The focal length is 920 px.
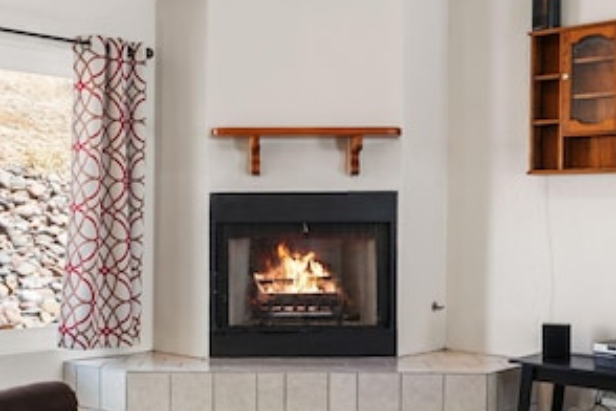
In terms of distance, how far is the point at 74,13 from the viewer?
15.1ft

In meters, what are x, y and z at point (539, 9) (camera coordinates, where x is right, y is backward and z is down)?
(1.12, -4.55, -0.95)

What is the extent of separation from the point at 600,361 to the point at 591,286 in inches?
22.6

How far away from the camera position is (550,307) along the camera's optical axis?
4.61m

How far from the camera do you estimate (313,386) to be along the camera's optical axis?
4.21m

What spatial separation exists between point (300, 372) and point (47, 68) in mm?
1945

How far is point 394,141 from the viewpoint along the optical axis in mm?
4655

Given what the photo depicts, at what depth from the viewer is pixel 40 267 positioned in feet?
14.8

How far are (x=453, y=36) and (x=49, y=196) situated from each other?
2.27 meters

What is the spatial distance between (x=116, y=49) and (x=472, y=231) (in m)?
2.07

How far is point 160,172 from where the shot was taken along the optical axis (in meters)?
4.95

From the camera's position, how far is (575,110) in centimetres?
443

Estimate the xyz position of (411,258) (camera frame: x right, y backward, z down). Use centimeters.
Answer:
(53, -472, 27)

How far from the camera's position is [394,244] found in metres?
4.63

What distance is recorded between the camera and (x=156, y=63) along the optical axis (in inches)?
196

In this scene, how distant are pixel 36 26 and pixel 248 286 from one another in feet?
5.45

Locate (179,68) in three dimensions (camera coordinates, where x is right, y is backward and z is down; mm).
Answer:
(-684, -4843, -726)

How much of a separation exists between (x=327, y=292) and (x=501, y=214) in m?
0.98
